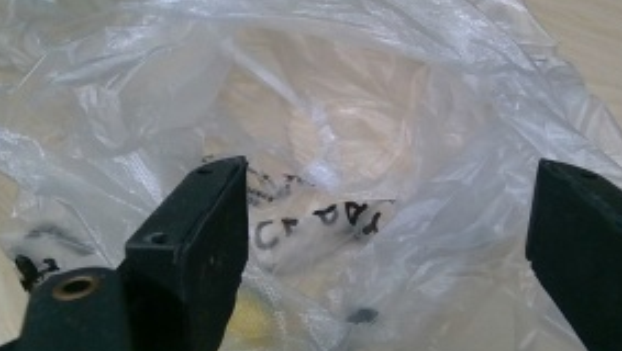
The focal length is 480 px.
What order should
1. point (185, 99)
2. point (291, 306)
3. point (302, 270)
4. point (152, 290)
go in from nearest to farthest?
point (152, 290)
point (291, 306)
point (302, 270)
point (185, 99)

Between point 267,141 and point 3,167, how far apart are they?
12.6cm

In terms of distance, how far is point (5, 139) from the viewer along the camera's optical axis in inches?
8.21

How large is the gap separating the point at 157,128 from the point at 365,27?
10.6cm

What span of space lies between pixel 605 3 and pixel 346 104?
0.206 meters

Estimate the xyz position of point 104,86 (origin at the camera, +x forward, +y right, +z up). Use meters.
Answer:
(0.216, -0.091, 0.040)

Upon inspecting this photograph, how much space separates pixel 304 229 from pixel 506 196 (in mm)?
90

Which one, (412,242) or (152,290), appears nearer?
(152,290)

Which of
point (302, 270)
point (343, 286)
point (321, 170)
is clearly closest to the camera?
point (343, 286)

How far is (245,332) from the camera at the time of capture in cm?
16.9

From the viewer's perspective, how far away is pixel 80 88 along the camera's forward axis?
0.216 metres

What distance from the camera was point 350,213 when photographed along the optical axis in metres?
0.226

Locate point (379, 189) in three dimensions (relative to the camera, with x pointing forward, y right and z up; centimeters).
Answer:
(24.6, 3.6, -0.7)

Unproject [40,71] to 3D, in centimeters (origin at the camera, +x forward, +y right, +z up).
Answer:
(23.1, -12.7, 4.9)

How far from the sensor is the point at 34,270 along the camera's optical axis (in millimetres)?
196

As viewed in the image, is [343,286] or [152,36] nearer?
[343,286]

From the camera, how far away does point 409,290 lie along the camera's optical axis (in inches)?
7.21

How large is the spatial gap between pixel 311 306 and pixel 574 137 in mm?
110

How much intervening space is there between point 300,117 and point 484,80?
0.121m

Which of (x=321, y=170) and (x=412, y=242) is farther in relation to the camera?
(x=321, y=170)

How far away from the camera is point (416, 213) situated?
0.198 m

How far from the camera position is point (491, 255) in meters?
0.188

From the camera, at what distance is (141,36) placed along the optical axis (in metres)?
0.238
